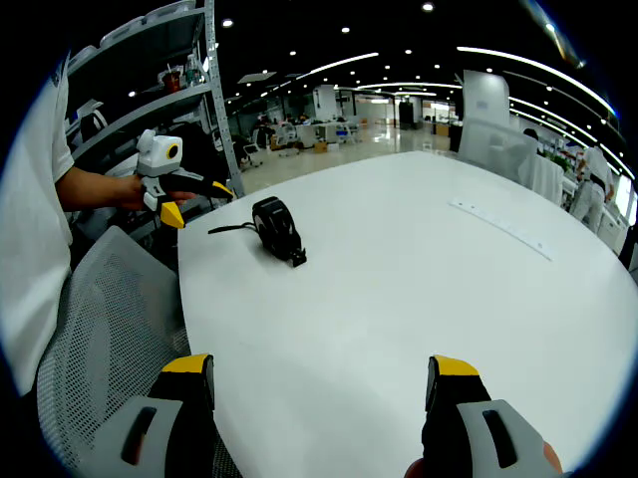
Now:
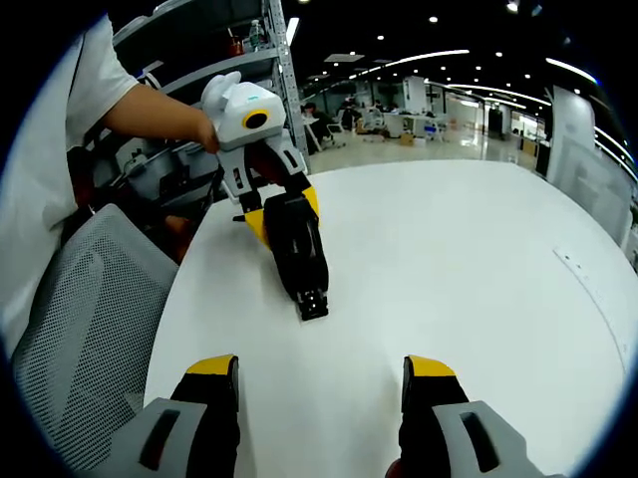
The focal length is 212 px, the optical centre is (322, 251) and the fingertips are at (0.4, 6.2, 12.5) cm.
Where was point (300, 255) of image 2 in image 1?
[281, 233]
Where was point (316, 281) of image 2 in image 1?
[295, 245]
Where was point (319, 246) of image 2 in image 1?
[293, 227]
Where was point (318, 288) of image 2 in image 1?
[297, 248]
